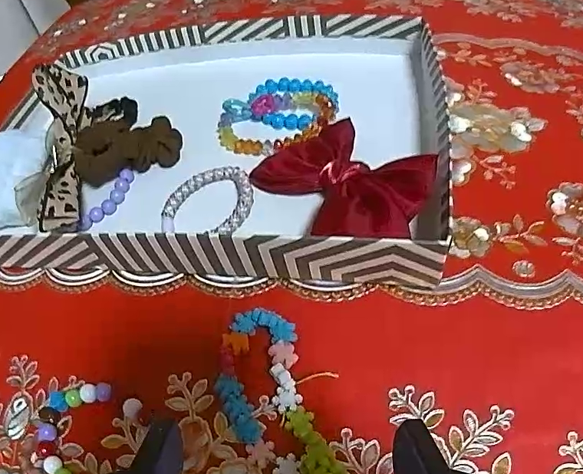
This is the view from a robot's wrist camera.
depth of the surface at (189,442)
Answer in cm. 19.0
Depth estimate for the surface at (485,67), please. Answer in cm. 34.6
What's the z-distance of the surface at (363,278) from the camera in cm? 22.2
How much is the distance from the surface at (485,67) to the surface at (168,79) in cm? 26.1
